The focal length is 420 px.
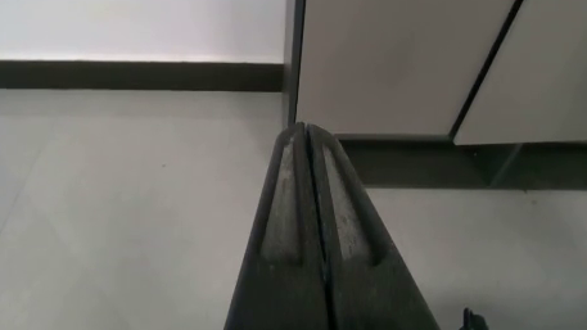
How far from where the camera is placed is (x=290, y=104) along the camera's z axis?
503mm

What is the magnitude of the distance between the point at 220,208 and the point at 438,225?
0.325 metres

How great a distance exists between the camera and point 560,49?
0.469 metres

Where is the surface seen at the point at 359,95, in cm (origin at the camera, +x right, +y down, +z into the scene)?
(7.6, -8.2, 49.8)

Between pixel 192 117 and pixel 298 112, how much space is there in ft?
0.942

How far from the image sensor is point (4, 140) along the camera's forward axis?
0.663 m

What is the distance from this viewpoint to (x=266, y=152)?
2.279 ft

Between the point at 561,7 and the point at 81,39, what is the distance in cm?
67.4

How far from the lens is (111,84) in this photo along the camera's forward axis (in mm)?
745

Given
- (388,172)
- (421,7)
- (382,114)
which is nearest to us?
(421,7)

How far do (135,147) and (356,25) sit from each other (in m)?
0.427

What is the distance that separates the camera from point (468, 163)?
695 millimetres

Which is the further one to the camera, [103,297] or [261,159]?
[261,159]

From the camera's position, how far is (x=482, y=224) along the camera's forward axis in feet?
2.113

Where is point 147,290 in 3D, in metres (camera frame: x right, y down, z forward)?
(-0.188, 0.161, 0.529)

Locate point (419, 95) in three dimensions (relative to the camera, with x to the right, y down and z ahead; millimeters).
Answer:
(150, -83, 509)

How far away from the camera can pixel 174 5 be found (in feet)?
2.120

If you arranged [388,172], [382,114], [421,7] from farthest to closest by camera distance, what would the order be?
1. [388,172]
2. [382,114]
3. [421,7]

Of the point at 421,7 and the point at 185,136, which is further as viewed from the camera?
the point at 185,136

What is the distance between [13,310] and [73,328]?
83 mm

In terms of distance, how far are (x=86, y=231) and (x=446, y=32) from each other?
0.522 meters

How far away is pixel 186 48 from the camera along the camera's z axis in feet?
2.331

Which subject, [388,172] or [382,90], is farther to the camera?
[388,172]
